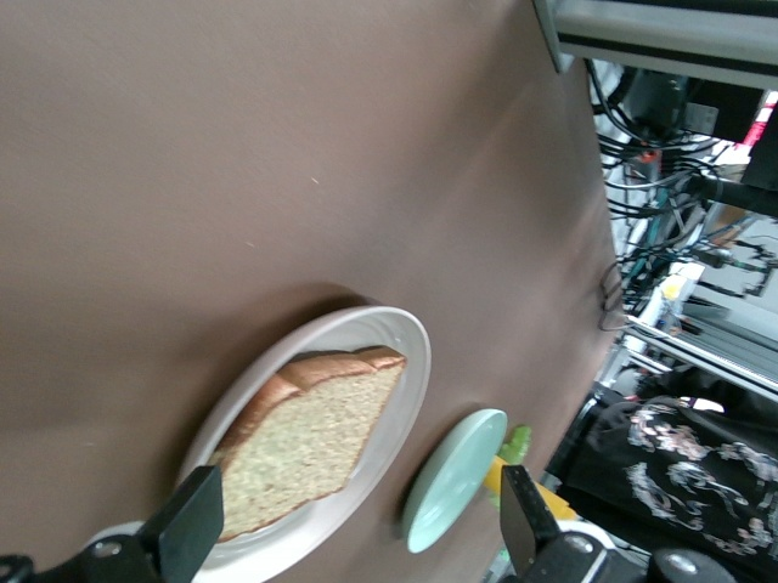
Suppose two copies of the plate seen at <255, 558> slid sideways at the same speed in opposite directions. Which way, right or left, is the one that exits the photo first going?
left

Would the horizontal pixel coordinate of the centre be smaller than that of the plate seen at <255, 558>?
no

